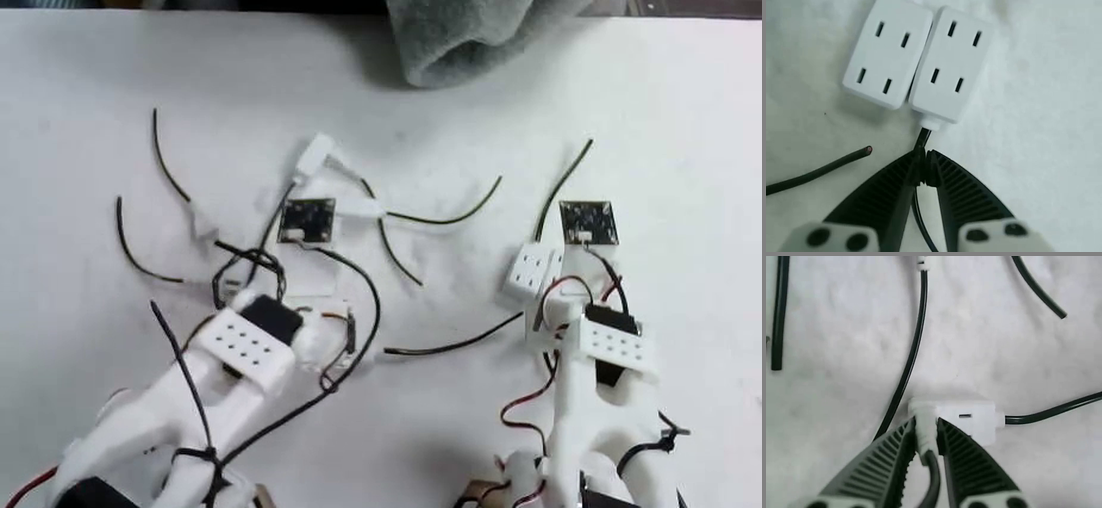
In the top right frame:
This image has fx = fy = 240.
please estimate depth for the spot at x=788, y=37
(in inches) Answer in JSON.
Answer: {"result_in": 4.7}
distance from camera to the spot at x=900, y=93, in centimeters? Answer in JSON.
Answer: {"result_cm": 11.0}
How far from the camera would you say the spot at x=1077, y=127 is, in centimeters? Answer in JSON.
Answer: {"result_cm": 13.7}
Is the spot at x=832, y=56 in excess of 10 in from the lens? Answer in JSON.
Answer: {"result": false}
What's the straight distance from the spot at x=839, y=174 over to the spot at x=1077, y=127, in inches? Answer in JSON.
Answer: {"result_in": 5.4}
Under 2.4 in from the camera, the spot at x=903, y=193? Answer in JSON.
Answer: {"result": false}
